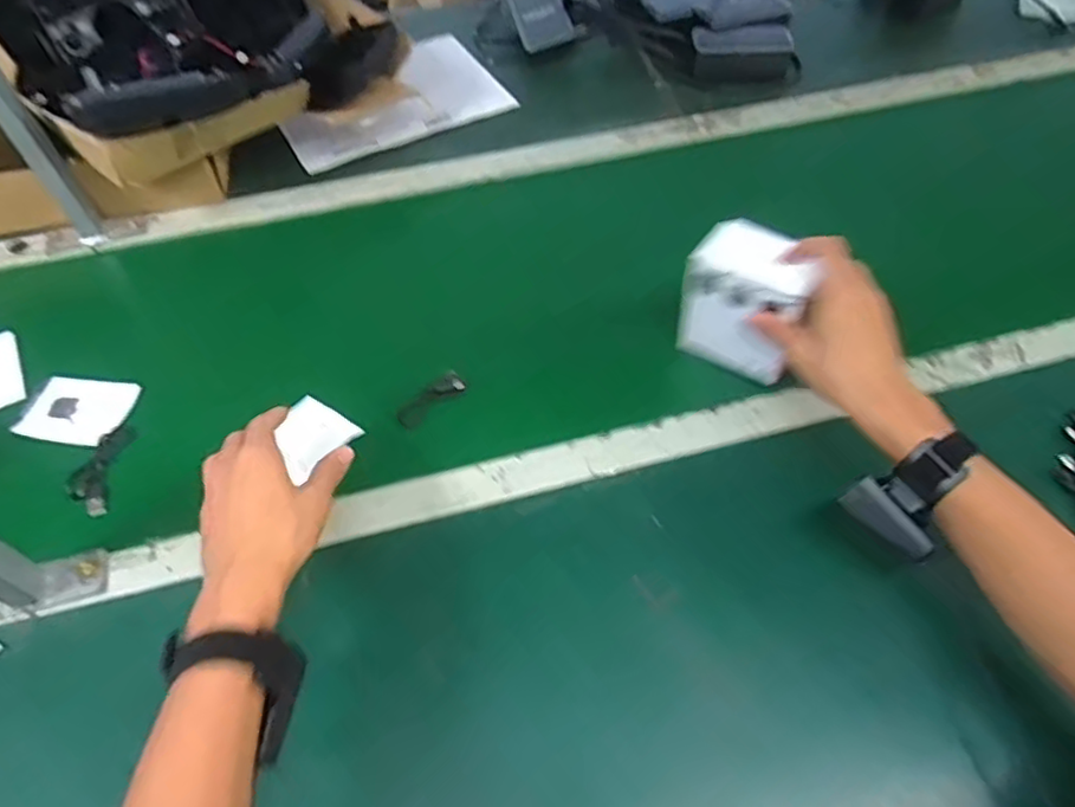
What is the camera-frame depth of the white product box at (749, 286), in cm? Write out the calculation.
Edges: (767, 228), (715, 365)
Real size across the line of sight ≈ 13.5 cm
Size in pixels = √((767 - 715)² + (365 - 228)²) = 147 px
Focal length ≈ 710 px
Depth = focal length · real size / size in pixels = 710 · 13.5 / 147 = 65.2 cm
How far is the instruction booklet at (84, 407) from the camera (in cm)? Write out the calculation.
Edges: (10, 430), (142, 388)
Real size across the line of sight ≈ 13.3 cm
Size in pixels = √((142 - 10)² + (430 - 388)²) = 139 px
Depth = focal length · real size / size in pixels = 710 · 13.3 / 139 = 67.9 cm
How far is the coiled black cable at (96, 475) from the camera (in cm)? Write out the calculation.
Edges: (125, 423), (90, 516)
Real size across the line of sight ≈ 8.9 cm
Size in pixels = √((125 - 90)² + (516 - 423)²) = 99 px
Depth = focal length · real size / size in pixels = 710 · 8.9 / 99 = 63.8 cm
